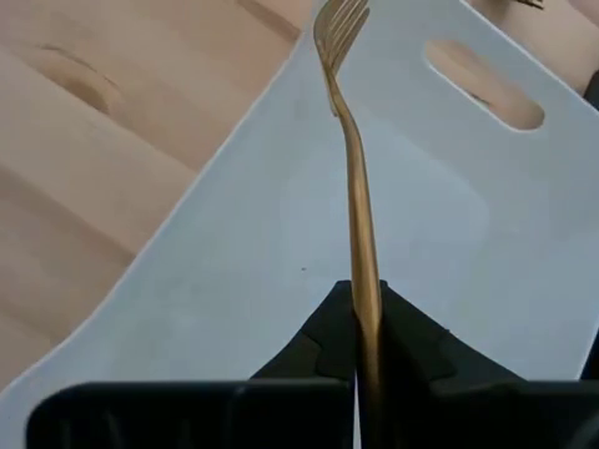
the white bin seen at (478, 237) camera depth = 21.2 cm
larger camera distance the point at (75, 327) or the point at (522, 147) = The point at (522, 147)
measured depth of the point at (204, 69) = 20.0 cm
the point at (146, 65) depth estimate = 19.5 cm
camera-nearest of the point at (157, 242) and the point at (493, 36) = The point at (493, 36)
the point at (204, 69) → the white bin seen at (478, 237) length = 16.5 cm
